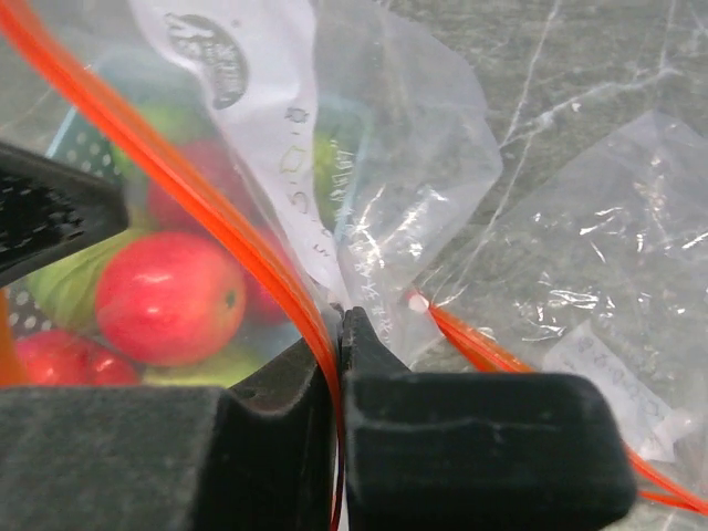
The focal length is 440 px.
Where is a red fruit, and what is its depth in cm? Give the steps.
Position in the image: (170, 292)
Opposite edges: (170, 232), (170, 365)
Size in pixels = 365 - 232 = 133 px
True size ≈ 7.6 cm
Distance = focal length * true size / size in pixels = 440 * 7.6 / 133 = 25.1 cm
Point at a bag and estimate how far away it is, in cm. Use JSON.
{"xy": [586, 281], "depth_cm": 36.3}
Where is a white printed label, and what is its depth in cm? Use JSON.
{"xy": [645, 417], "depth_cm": 32.9}
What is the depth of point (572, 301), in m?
0.358
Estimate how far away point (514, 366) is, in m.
0.337
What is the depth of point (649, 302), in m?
0.359
